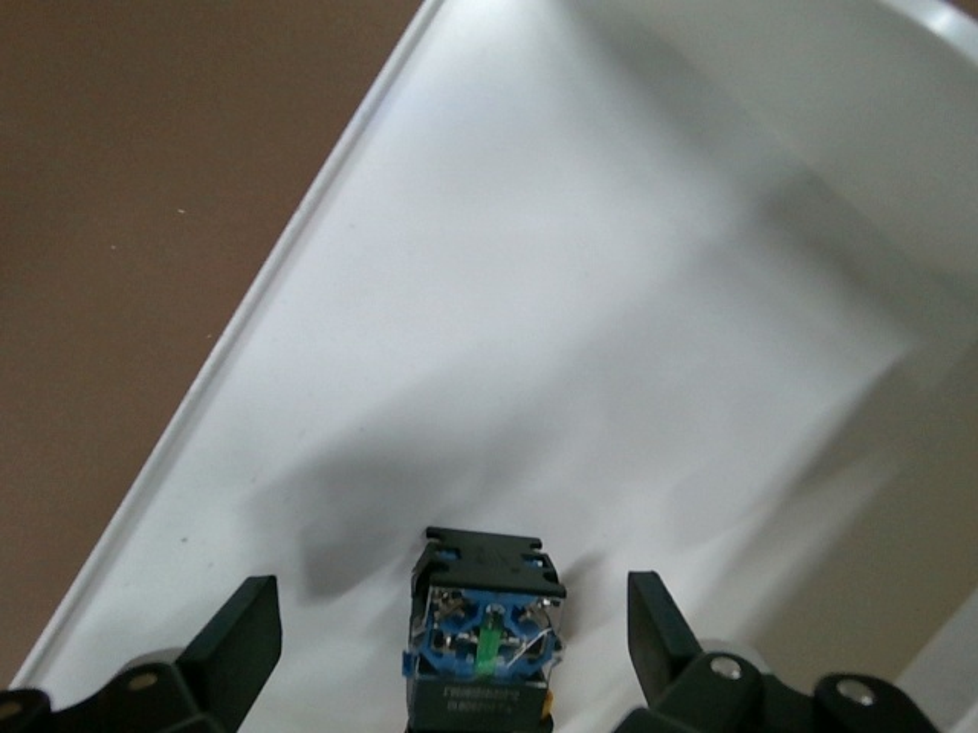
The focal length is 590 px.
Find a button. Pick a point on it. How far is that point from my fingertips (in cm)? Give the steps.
Where the fingertips would meet: at (453, 584), depth ≈ 16.4 cm
Button: at (456, 649), depth ≈ 13.9 cm
Forward = object depth - fingertip depth = 13.9 - 16.4 = -2.5 cm
Right of the fingertips ≈ 0.2 cm
Down from the fingertips ≈ 0.6 cm
Straight-line distance = √(forward² + right² + down²) = √((-2.5)² + 0.2² + 0.6²) = 2.6 cm
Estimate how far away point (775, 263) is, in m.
0.158
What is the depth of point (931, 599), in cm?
18.3
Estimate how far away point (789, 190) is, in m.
0.153
